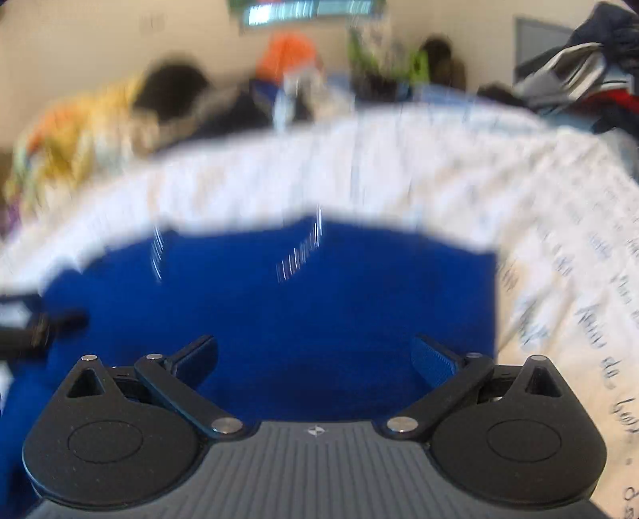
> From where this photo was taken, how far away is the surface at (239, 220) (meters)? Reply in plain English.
The z-distance from the camera to the surface at (239, 220) is 0.323 m.
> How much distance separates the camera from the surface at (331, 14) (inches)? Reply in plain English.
In camera coordinates, the surface at (331, 14) has a depth of 61.4 in.
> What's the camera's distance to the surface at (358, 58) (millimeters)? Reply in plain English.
The depth of the surface at (358, 58) is 1761 mm.
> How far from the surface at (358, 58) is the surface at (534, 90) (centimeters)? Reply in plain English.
The Euclidean distance from the surface at (534, 90) to the surface at (358, 58) measures 129.1 cm.
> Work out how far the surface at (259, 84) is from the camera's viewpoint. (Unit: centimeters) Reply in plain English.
The surface at (259, 84) is at a depth of 96.0 cm.
